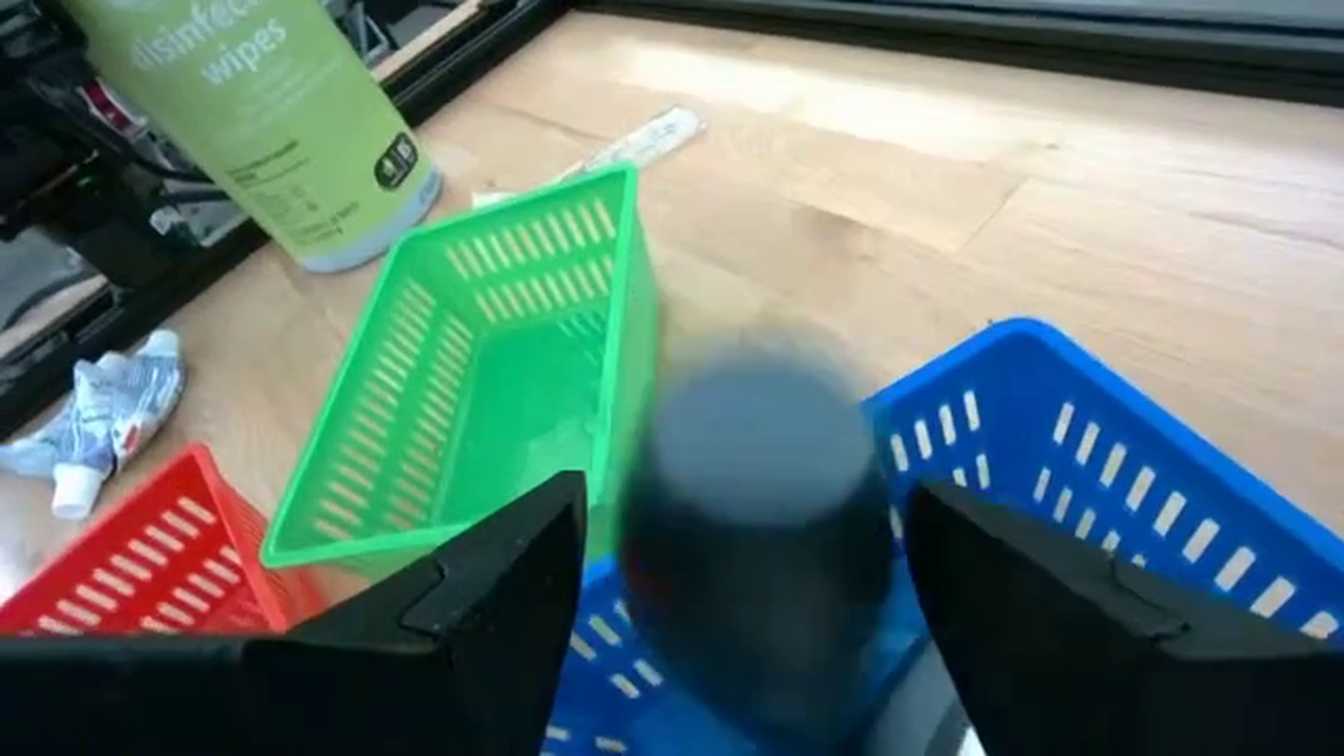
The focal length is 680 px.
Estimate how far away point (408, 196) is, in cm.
41.7
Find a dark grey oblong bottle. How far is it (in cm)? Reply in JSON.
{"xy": [759, 557], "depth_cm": 10.2}
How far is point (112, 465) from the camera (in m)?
0.38
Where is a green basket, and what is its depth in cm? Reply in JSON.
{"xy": [492, 385], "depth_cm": 30.4}
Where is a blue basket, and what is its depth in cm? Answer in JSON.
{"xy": [1015, 421], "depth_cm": 16.2}
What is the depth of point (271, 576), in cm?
20.5
